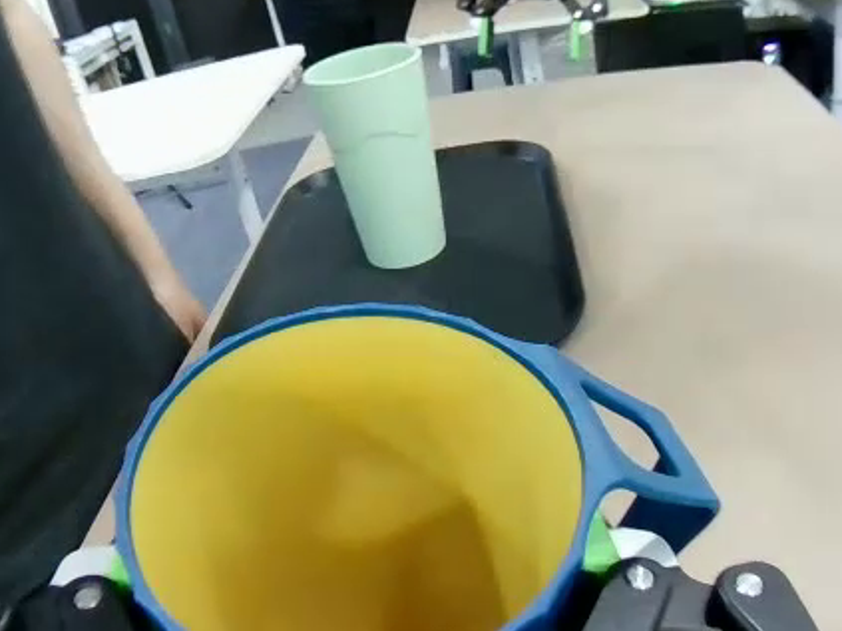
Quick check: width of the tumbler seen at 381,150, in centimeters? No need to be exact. Something like 7 centimeters.
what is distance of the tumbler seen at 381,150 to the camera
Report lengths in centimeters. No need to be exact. It's about 51 centimeters away.
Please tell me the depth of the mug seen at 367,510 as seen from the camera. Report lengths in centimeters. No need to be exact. 16 centimeters.
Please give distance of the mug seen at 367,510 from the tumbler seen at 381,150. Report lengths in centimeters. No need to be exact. They're about 38 centimeters apart.
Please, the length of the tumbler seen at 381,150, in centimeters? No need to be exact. 18 centimeters or so.
